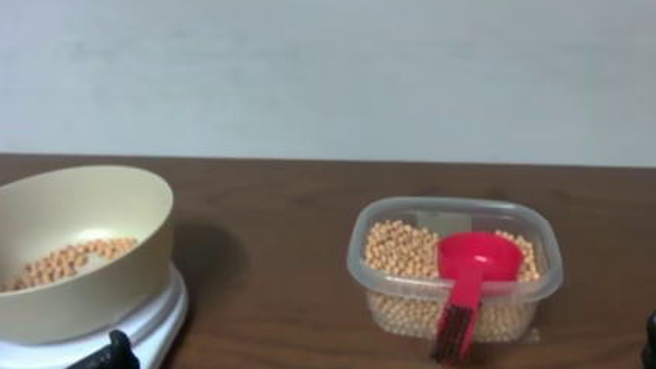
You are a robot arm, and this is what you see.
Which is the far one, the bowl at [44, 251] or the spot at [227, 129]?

The spot at [227, 129].

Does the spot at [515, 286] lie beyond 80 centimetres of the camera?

No.

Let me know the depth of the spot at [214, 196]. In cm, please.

Approximately 61.0 centimetres.

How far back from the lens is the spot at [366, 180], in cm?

Approximately 62.4 centimetres.

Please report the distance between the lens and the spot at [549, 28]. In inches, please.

Approximately 21.7 inches.

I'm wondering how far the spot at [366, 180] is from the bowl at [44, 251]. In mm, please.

Approximately 343 millimetres.

